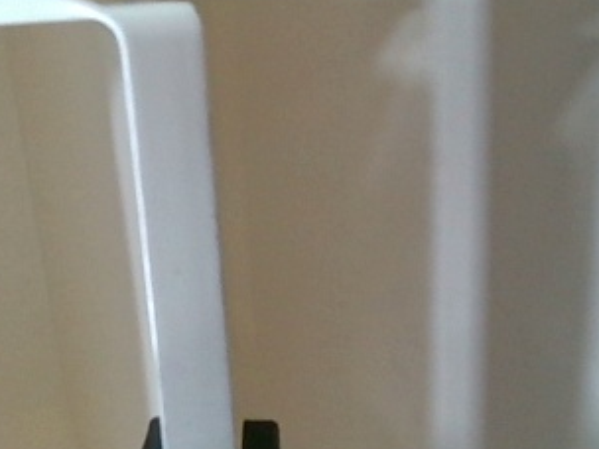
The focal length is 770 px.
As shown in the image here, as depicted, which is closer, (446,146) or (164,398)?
(164,398)

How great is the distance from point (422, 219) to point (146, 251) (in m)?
0.133

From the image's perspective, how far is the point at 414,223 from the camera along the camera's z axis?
0.793ft

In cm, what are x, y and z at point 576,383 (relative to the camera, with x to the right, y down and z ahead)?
(8.5, 4.9, 24.0)

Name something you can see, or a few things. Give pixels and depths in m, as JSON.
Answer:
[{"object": "drawer", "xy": [188, 314], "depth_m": 0.123}]

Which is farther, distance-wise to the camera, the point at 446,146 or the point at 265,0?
the point at 265,0

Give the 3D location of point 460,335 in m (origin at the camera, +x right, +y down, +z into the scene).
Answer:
(0.052, 0.036, 0.252)

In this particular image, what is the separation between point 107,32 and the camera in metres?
0.266

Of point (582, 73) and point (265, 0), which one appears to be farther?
point (265, 0)

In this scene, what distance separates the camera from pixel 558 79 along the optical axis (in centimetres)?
21.2

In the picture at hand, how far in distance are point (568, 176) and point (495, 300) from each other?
0.047 meters

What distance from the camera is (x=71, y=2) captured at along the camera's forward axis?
118 mm

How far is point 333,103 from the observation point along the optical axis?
10.68 inches

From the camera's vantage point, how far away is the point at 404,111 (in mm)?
214

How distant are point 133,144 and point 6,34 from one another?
0.219 meters

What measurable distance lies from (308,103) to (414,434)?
12.7 cm

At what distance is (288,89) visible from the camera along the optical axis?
0.974ft

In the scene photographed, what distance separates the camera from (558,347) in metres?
0.242
